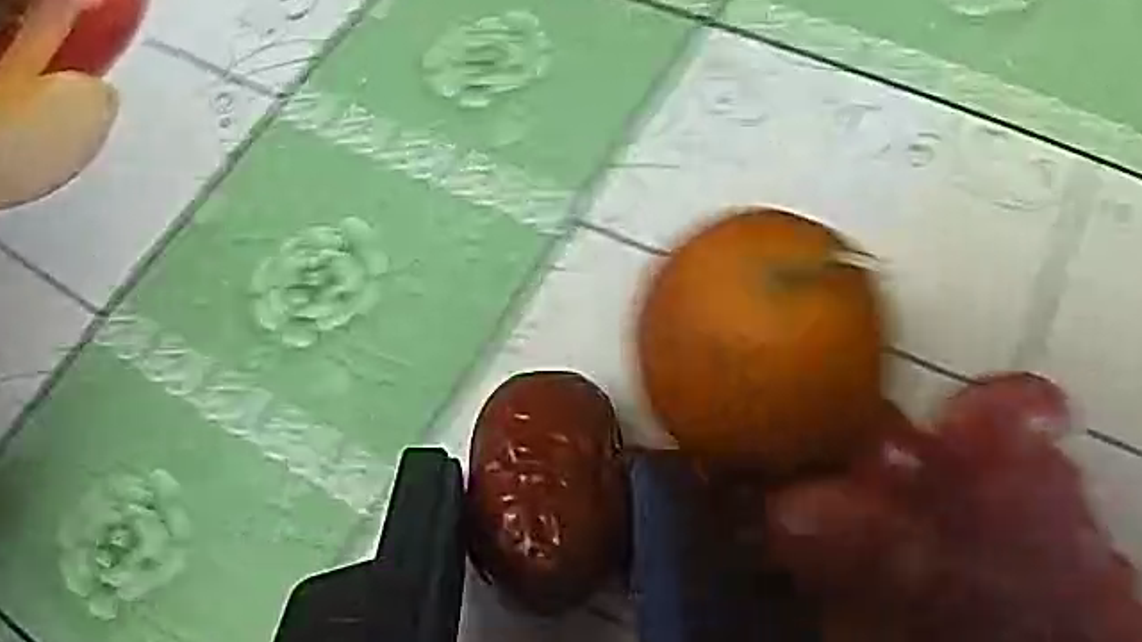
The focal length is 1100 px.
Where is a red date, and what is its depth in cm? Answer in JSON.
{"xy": [536, 491], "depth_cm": 11.7}
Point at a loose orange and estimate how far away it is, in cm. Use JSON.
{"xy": [764, 339], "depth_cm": 11.6}
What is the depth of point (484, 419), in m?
0.13
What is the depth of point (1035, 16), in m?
0.17
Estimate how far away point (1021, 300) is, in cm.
14.4
